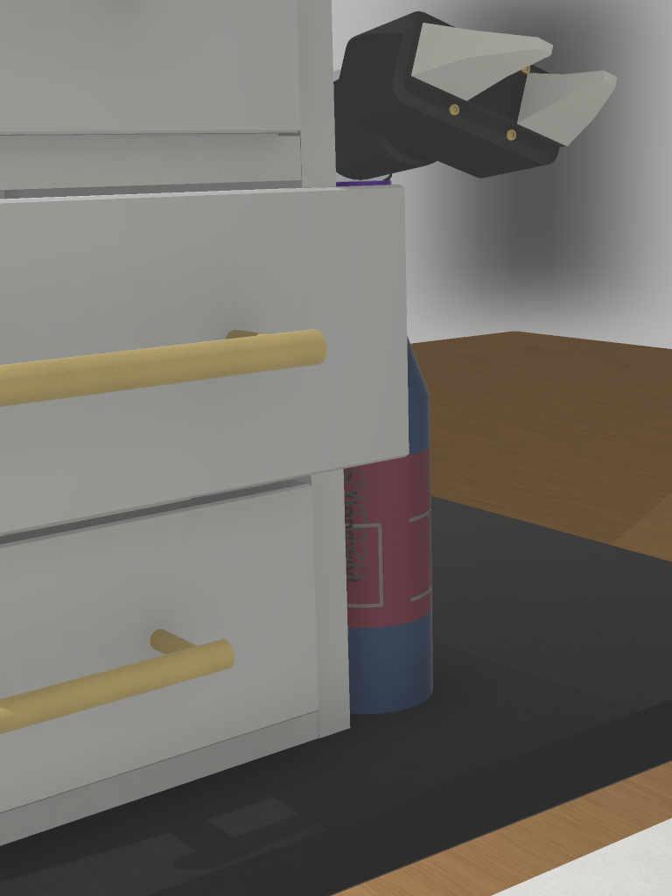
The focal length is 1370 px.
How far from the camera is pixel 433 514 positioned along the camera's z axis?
949 mm

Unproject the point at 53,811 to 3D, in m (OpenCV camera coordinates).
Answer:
(-0.104, 0.135, 0.508)

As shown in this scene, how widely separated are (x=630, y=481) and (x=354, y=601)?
3169 millimetres

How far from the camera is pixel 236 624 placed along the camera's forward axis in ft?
1.75

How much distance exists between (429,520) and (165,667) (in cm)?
17.5

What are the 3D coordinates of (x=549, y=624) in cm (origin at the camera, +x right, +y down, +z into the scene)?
(11.2, 9.2, 71.8)

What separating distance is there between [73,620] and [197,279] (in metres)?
0.14

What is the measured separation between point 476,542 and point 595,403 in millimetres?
4073

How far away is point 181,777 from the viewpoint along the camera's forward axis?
541mm

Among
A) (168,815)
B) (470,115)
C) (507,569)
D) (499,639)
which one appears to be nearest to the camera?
(168,815)

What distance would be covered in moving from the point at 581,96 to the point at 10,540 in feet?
1.05

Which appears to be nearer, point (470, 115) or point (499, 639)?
point (470, 115)

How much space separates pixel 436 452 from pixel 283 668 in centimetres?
356.9

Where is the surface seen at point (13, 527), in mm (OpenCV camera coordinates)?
(-95, 23, 403)

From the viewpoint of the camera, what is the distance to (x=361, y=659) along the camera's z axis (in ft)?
1.97

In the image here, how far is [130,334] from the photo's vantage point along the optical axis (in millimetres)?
418

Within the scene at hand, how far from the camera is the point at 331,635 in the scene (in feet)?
1.90

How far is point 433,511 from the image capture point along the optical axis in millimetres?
959

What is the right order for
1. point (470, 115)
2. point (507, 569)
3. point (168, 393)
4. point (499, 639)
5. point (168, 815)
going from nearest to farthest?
point (168, 393) → point (168, 815) → point (470, 115) → point (499, 639) → point (507, 569)

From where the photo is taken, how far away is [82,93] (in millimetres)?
461

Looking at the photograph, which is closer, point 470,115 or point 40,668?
point 40,668

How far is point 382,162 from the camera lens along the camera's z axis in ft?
2.28

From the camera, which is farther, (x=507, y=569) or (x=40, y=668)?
(x=507, y=569)
